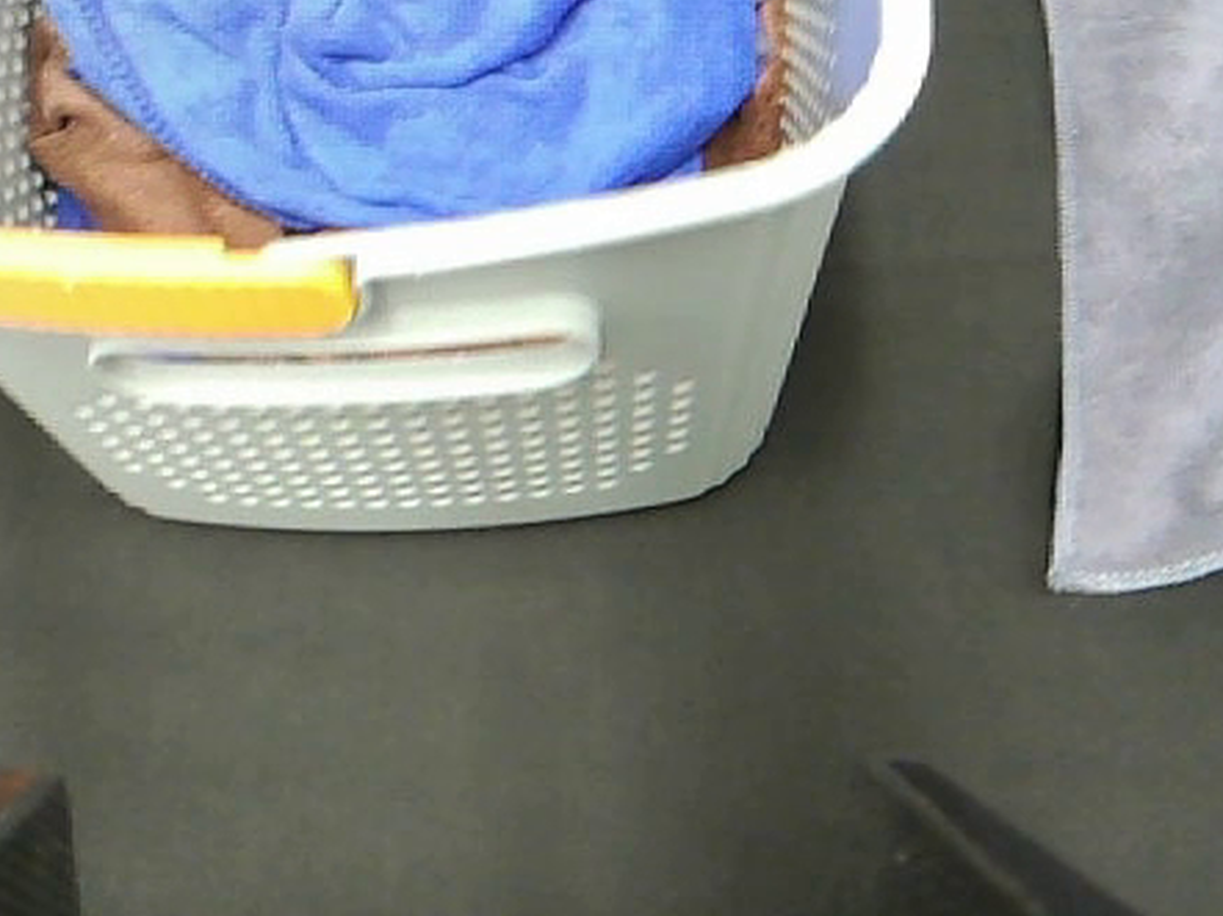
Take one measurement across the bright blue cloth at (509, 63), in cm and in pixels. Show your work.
Real size: about 21.3 cm
Edge pixels: (73, 63), (756, 63)
Size in pixels = 756 - 73 = 683 px
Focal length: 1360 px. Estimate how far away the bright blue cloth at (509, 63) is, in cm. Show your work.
Distance = focal length * real size / size in pixels = 1360 * 21.3 / 683 = 42.4 cm
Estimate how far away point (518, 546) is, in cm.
44.8
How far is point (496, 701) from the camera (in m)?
0.430
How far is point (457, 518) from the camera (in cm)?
43.5
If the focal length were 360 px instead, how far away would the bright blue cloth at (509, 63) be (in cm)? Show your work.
Distance = focal length * real size / size in pixels = 360 * 21.3 / 683 = 11.2 cm
